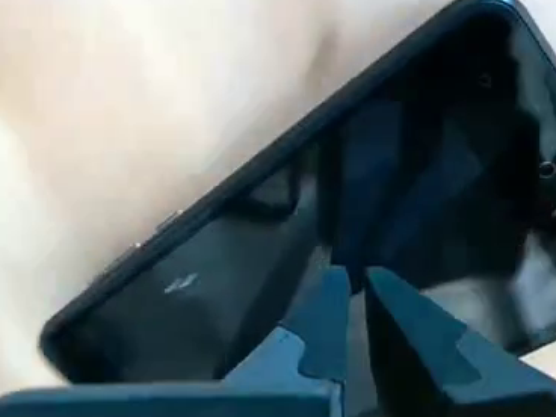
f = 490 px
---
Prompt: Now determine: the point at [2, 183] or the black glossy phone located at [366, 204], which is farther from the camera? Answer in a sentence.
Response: My answer is the point at [2, 183].

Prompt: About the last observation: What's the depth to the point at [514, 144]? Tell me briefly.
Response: 0.091m.

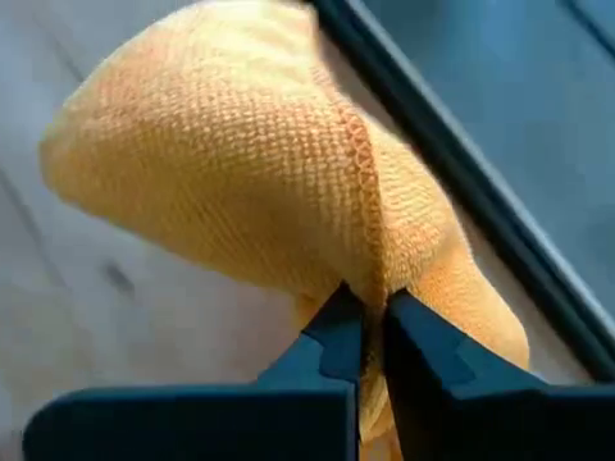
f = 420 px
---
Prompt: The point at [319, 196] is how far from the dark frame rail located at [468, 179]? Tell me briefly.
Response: About 0.207m, straight-line.

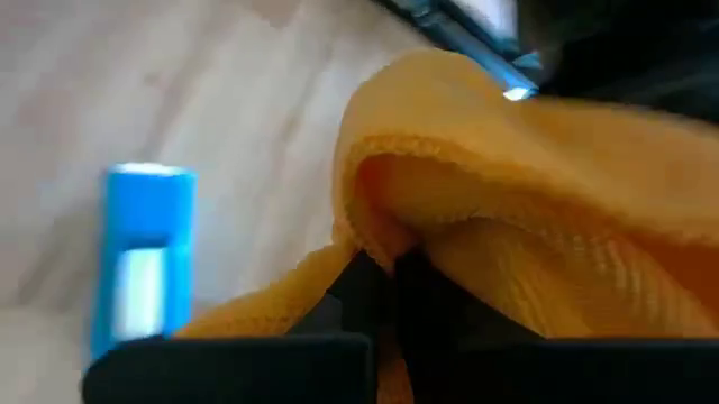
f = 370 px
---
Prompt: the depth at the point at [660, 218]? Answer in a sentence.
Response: I'd estimate 0.073m.

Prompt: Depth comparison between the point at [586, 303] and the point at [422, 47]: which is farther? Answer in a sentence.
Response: I think the point at [422, 47].

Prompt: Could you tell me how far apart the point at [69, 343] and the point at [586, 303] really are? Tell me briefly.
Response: About 0.278m, straight-line.

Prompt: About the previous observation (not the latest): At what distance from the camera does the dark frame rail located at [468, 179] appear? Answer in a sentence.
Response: The depth is 0.271m.

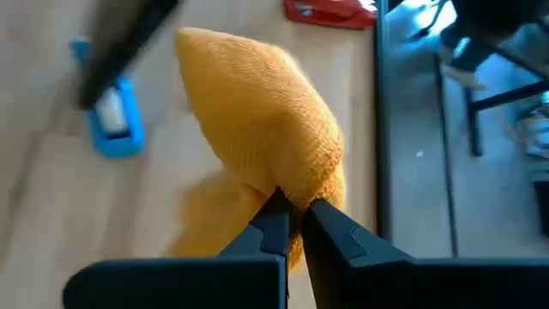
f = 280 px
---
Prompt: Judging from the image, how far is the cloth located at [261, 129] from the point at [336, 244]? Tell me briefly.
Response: About 0.059m, straight-line.

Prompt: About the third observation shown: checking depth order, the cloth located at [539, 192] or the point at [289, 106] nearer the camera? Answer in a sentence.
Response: Pretty sure it's the cloth located at [539, 192].

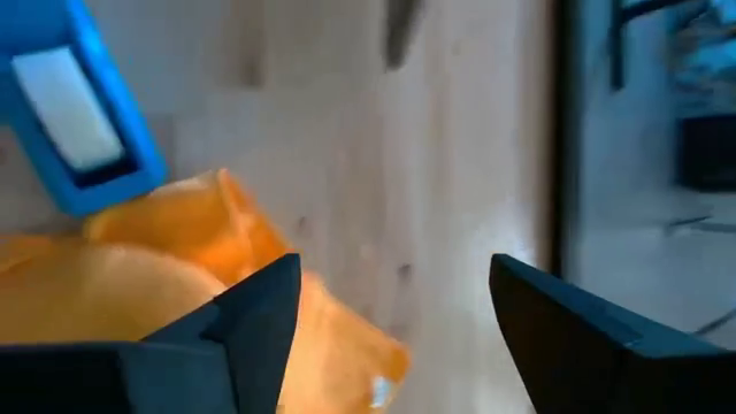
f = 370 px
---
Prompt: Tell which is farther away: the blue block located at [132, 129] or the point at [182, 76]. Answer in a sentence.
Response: The point at [182, 76] is further.

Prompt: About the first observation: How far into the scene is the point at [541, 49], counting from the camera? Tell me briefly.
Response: Roughly 0.086m from the viewpoint.

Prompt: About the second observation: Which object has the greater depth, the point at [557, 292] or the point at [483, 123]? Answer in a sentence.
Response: That would be the point at [483, 123].

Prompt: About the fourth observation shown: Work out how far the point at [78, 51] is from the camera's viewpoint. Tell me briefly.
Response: Approximately 0.276m.

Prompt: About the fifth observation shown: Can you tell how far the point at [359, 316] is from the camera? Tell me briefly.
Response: 0.299m or so.

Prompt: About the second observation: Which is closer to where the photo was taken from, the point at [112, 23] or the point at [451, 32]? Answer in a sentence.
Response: That would be the point at [112, 23].

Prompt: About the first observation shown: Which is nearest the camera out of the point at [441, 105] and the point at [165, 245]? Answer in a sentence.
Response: That's the point at [441, 105].

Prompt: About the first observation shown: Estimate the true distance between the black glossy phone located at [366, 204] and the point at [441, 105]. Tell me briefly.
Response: About 0.025m.

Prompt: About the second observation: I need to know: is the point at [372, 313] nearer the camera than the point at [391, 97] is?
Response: yep

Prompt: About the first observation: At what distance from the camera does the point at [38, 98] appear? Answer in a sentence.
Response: It's 0.131m away.

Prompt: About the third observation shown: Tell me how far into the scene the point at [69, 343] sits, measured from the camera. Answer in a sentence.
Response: It's 0.222m away.

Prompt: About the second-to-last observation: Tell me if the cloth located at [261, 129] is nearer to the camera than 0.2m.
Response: yep

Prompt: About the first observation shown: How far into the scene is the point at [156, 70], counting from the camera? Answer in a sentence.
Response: Its depth is about 0.119m.

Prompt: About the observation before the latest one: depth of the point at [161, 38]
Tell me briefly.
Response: Approximately 0.378m.

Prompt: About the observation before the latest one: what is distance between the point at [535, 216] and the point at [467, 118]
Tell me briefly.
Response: 1.034m or so.

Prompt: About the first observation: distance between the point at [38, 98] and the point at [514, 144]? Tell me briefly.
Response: roughly 0.115m

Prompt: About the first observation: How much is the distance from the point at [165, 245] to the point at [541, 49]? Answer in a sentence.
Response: It's about 0.090m.

